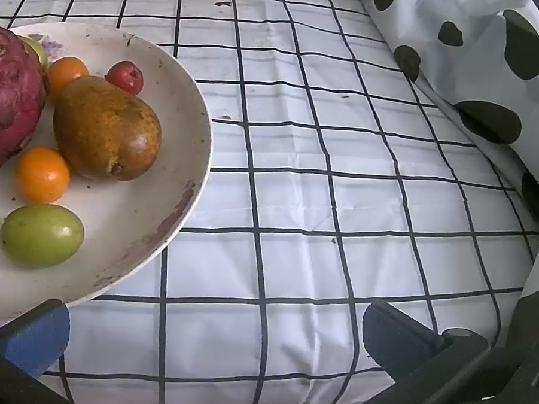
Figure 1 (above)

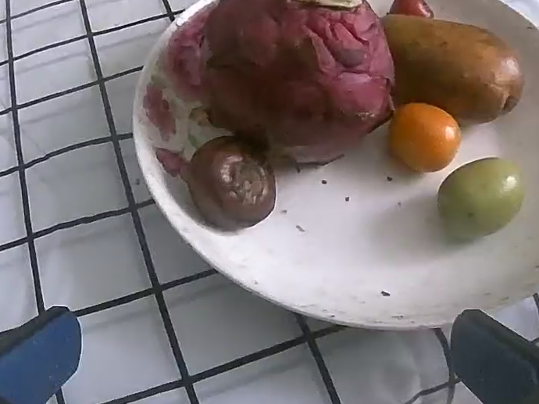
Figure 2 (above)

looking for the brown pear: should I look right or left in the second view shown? right
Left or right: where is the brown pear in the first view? left
